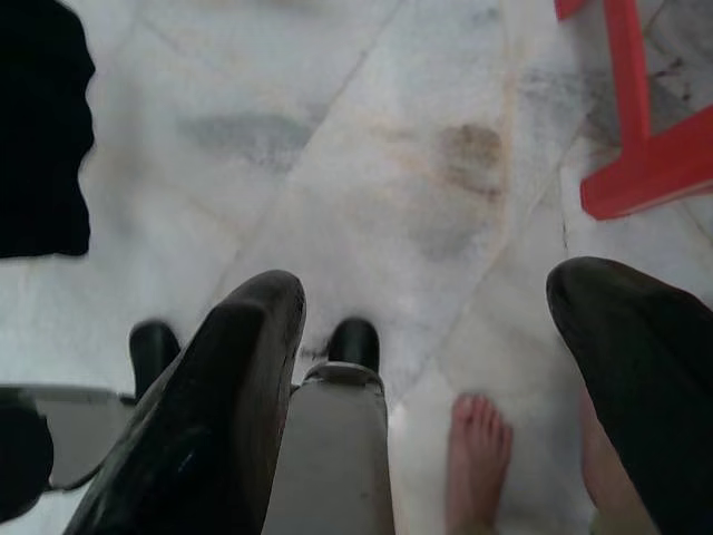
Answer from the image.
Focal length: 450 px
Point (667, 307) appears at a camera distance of 69 millimetres.
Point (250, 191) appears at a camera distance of 629 millimetres.
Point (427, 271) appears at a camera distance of 620 millimetres.
